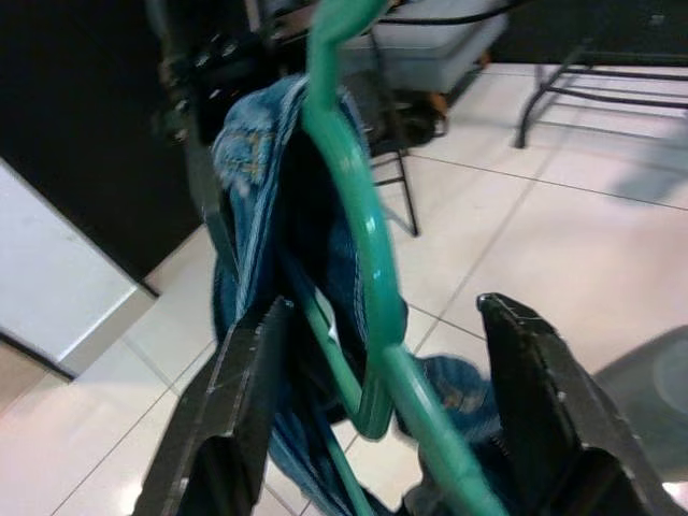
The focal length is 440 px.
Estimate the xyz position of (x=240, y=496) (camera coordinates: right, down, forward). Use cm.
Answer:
(-1.8, 4.1, 7.4)

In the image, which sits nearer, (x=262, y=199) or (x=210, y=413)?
(x=210, y=413)

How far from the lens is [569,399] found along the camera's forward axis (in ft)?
0.23

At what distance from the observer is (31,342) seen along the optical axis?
3.636ft

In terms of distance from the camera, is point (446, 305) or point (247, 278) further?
point (446, 305)

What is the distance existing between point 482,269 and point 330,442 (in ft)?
3.23

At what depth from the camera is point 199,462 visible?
64mm

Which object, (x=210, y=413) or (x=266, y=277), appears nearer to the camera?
(x=210, y=413)

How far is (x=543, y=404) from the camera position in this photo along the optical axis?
75 mm

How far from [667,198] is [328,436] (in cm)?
118.8

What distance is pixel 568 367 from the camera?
0.252 ft

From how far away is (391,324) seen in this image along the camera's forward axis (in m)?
0.09

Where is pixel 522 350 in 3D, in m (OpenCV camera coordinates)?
(0.034, 0.018, 0.082)

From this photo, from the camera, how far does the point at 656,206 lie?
101.2 centimetres

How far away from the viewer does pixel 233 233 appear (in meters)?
0.13

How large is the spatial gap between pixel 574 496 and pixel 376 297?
0.05 meters
